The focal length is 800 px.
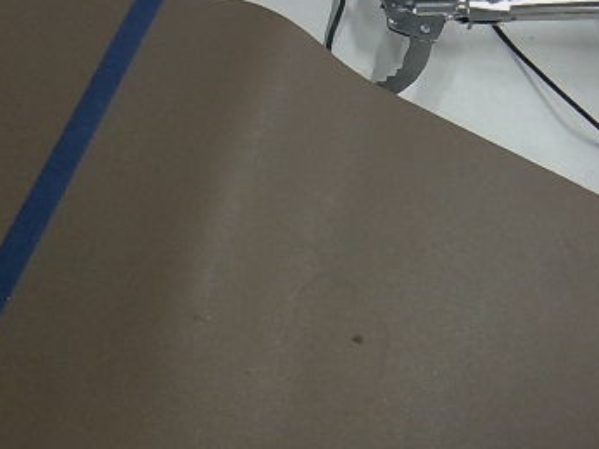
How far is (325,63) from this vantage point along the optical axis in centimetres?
33.9

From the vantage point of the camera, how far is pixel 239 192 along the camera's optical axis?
29.8 cm

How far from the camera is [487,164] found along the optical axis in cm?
35.1

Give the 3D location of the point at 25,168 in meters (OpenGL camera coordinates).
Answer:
(-0.093, 0.019, -0.270)

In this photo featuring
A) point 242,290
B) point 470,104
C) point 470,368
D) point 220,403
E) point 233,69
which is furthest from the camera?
point 470,104

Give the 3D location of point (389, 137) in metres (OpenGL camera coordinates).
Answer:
(0.038, 0.037, -0.337)

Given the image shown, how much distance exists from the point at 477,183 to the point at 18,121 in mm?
187

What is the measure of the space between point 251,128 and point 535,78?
30.8cm

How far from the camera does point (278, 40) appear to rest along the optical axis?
0.33m

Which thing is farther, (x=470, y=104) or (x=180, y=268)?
(x=470, y=104)

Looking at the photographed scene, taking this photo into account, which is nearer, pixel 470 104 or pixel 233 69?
pixel 233 69

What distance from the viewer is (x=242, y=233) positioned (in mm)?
291

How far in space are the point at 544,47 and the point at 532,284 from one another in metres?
0.29

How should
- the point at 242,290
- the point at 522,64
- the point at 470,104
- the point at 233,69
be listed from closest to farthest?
the point at 242,290 < the point at 233,69 < the point at 470,104 < the point at 522,64

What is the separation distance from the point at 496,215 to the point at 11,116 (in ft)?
0.64

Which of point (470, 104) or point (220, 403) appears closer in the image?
point (220, 403)

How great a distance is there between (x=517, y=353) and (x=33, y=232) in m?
0.18

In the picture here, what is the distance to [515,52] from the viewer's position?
1.825 feet

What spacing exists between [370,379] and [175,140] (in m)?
0.11

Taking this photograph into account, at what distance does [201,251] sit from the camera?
0.922 ft

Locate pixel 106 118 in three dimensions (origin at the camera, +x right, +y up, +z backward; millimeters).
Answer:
(-70, 38, -290)

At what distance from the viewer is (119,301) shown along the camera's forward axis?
262 mm

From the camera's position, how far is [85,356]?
0.25 meters
